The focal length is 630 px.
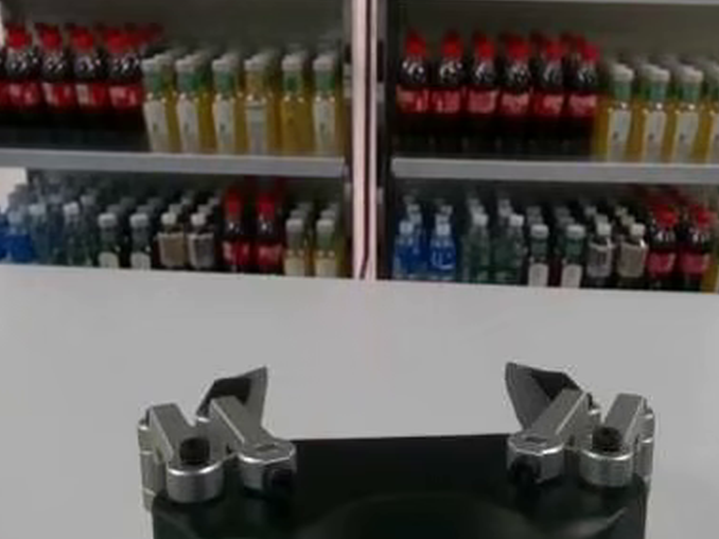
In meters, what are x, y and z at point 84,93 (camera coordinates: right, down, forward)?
(-0.584, -0.374, 1.387)

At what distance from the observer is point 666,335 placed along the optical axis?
1.579 feet

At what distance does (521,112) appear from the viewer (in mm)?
1313

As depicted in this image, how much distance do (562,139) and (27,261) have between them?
1.251 metres

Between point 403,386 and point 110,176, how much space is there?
4.841 ft

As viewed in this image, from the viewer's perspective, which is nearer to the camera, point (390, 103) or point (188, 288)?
point (188, 288)

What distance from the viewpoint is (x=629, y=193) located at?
1540 mm

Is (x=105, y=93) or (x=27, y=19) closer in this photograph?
(x=105, y=93)

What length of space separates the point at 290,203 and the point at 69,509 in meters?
1.268

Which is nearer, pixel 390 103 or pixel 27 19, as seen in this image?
pixel 390 103

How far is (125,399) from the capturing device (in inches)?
16.09

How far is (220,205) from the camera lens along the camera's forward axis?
1570 mm

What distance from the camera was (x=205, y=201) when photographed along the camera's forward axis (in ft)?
5.321

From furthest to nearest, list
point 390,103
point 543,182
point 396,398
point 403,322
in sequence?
point 543,182 > point 390,103 > point 403,322 > point 396,398

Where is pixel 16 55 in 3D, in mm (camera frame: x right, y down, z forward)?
(-723, -451, 1385)

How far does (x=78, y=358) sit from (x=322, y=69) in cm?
100.8

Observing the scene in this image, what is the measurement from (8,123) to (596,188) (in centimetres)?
138.8

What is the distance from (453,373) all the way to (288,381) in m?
0.113

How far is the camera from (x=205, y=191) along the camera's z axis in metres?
1.661

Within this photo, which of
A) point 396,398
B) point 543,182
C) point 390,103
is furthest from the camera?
point 543,182

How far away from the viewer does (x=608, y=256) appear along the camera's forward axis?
1.360 meters

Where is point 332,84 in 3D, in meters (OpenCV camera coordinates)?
(-0.055, -0.390, 1.342)

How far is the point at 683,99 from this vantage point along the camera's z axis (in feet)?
4.163
